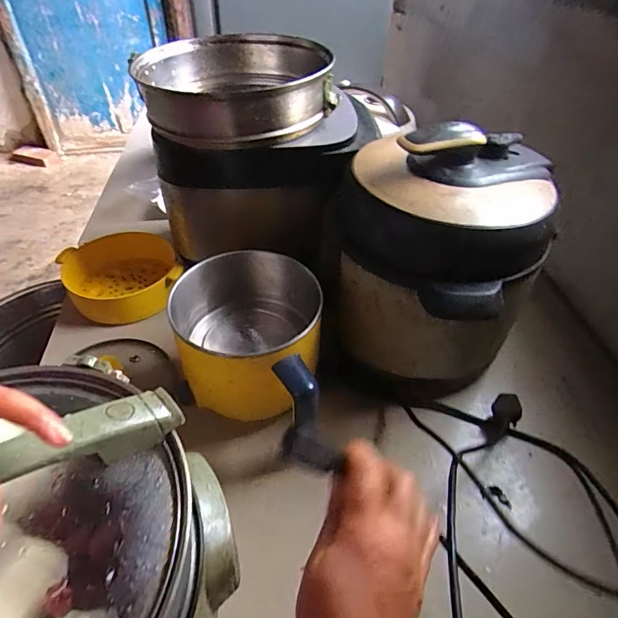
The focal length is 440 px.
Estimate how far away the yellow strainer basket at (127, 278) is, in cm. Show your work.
Endpoints: (60, 271), (183, 271)
Real size ≈ 19.4 cm
Apparent size = 183 - 60 = 123 px
Depth = focal length · real size / apparent size = 440 · 19.4 / 123 = 69.4 cm
